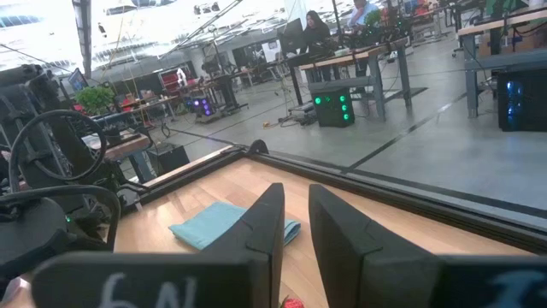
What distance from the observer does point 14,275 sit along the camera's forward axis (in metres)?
0.227

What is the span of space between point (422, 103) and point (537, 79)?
1.413m

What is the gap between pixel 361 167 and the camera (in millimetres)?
2422

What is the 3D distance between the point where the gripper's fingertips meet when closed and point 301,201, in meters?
0.387

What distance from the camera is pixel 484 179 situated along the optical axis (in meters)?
1.777

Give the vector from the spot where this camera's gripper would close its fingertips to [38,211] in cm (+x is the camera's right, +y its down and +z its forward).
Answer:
(-23.7, 3.9, 15.6)

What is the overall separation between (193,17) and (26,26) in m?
2.342

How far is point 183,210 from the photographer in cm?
59.8

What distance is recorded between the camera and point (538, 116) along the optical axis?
2.145 metres

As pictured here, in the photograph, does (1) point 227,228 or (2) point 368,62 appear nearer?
(1) point 227,228

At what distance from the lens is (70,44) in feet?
13.399

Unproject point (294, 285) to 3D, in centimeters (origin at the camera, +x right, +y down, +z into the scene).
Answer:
(2.5, 15.2, 31.5)

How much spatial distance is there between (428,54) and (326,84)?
1838mm

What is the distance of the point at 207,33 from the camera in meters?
4.889

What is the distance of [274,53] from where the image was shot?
16.490 feet

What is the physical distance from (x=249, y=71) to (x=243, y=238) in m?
5.201

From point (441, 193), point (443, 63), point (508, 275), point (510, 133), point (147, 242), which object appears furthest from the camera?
point (443, 63)

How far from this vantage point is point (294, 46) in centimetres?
360.0

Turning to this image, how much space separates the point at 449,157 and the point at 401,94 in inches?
63.55

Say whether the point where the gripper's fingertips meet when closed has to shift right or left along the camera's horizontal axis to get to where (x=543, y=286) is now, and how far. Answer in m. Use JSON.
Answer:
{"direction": "right", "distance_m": 0.023}

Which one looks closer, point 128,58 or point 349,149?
point 349,149

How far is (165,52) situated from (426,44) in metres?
4.230

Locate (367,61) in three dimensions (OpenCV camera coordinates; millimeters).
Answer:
(1116, -1065, 3210)

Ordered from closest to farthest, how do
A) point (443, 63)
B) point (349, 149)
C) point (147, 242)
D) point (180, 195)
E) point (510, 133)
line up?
point (147, 242) < point (180, 195) < point (510, 133) < point (349, 149) < point (443, 63)

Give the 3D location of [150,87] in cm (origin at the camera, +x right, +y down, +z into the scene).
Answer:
(-211.5, -113.1, 480.1)

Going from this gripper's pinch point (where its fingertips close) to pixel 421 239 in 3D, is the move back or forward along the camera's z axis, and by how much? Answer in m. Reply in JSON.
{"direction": "forward", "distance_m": 0.212}
